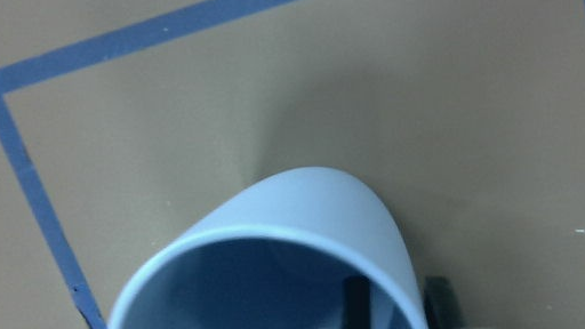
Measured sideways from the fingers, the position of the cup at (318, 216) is 21 mm to the left.
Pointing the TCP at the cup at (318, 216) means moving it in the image up.
